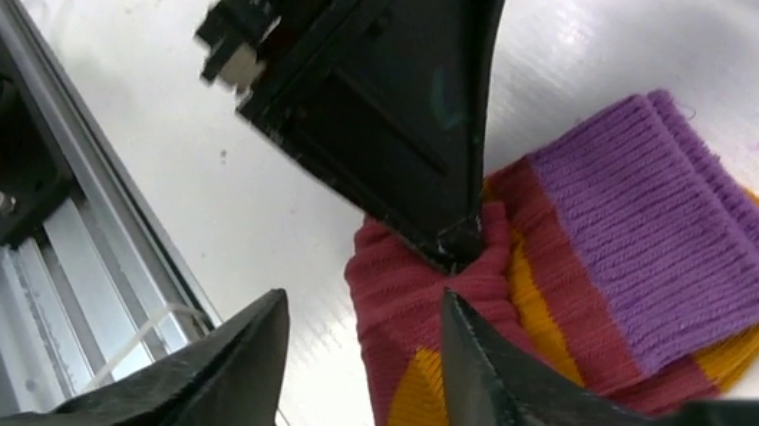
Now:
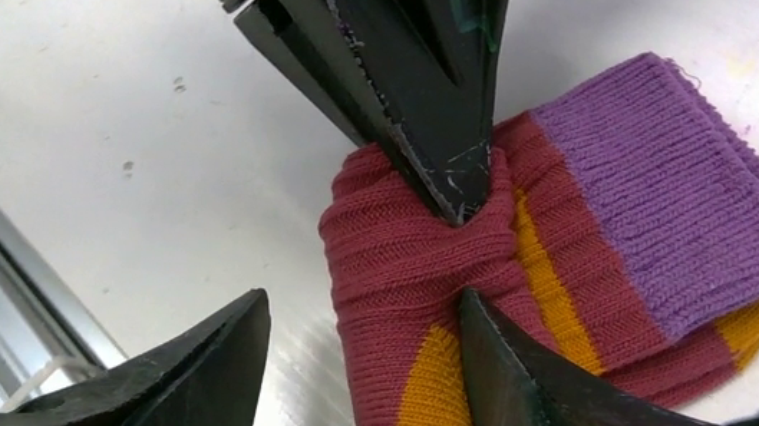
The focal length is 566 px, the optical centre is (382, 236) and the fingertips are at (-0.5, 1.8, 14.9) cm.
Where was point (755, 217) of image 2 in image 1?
[727, 259]
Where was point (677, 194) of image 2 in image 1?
[657, 237]
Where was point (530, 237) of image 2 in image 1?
[525, 279]
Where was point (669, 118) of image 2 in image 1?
[652, 162]
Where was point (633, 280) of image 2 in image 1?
[615, 318]
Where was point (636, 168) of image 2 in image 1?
[619, 213]
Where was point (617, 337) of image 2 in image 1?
[601, 370]
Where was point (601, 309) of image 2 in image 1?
[587, 344]
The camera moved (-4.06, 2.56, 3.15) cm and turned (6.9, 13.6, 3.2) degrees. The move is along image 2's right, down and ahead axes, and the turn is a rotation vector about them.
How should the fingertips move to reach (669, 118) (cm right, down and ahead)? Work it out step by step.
Same point in image 1: (652, 162)
Lens distortion: small
Corrected for the turn = (652, 162) rotated by (-6.9, -13.6, -3.2) degrees = (497, 224)
Disparity in x = 497 - 669 = -172 px
Pixels from centre = 497 - 382 = 115 px
Depth = (focal length * move right - pixels from centre * move ahead) / disparity = (566 * (-4.06) - 115 * 3.15) / (-172) = (-2297.96 - 362.25) / (-172) = -2660.21 / (-172) = 15.5 cm
Right of the camera = (x - centre x) * depth / focal length = (669 - 382) * 15.5 / 566 = 7.9 cm
Down from the camera = (y - centre y) * depth / focal length = (118 - 236) * 15.5 / 566 = -3.2 cm
Offset = (right, down, depth) - fingertips = (7.9, -3.2, 15.5) - (-0.5, 1.8, 14.9) = (8.4, -5.0, 0.6) cm
Between the fingers? no
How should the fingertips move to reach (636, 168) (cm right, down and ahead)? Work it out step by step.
Same point in image 1: (619, 213)
Lens distortion: small
Corrected for the turn = (619, 213) rotated by (-6.9, -13.6, -3.2) degrees = (473, 272)
Disparity in x = 473 - 636 = -163 px
Pixels from centre = 473 - 382 = 91 px
Depth = (focal length * move right - pixels from centre * move ahead) / disparity = (566 * (-4.06) - 91 * 3.15) / (-163) = (-2297.96 - 286.65) / (-163) = -2584.61 / (-163) = 15.9 cm
Right of the camera = (x - centre x) * depth / focal length = (636 - 382) * 15.9 / 566 = 7.1 cm
Down from the camera = (y - centre y) * depth / focal length = (168 - 236) * 15.9 / 566 = -1.9 cm
Offset = (right, down, depth) - fingertips = (7.1, -1.9, 15.9) - (-0.5, 1.8, 14.9) = (7.6, -3.7, 1.0) cm
Between the fingers? no
